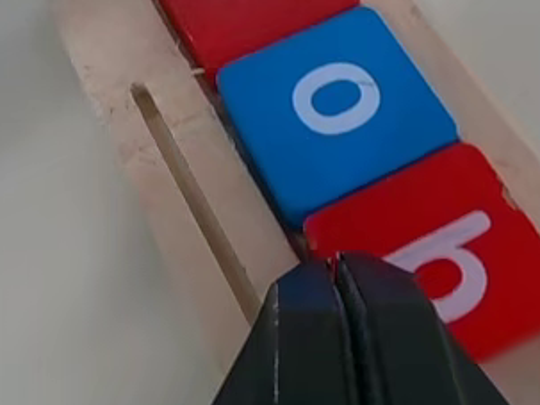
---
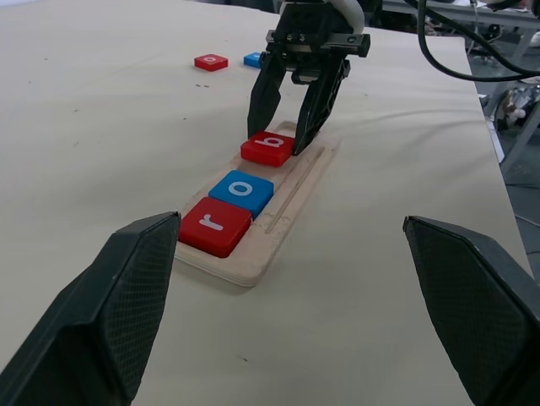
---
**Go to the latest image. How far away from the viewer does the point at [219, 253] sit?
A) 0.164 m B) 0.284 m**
A) 0.164 m

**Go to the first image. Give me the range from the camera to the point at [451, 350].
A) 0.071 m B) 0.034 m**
A) 0.071 m

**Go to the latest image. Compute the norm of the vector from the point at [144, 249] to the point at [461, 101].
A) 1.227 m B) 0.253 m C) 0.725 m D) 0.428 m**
D) 0.428 m

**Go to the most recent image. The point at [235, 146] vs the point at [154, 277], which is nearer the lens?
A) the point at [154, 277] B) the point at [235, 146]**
A) the point at [154, 277]

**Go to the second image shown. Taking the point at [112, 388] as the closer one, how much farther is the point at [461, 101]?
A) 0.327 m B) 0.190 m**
A) 0.327 m

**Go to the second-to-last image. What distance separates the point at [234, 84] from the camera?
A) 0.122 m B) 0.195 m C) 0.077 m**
A) 0.122 m

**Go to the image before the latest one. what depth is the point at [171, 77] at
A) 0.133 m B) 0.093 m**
A) 0.133 m

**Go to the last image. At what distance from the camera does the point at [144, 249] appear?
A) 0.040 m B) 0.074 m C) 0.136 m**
B) 0.074 m

